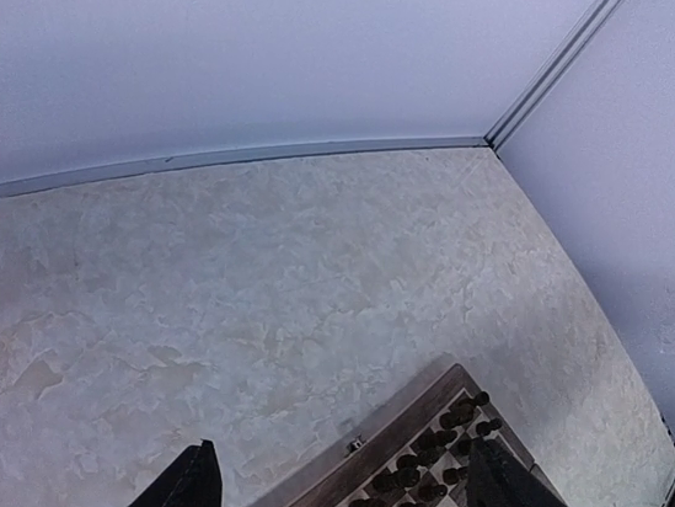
Estimate the distance between the camera and point (140, 16). No need to be exact.
32 centimeters.

Estimate the distance between the camera and point (317, 1). No need to be exact.
40 centimeters.

Estimate the distance between the camera and point (572, 343). No need to be exact.
57 centimeters.

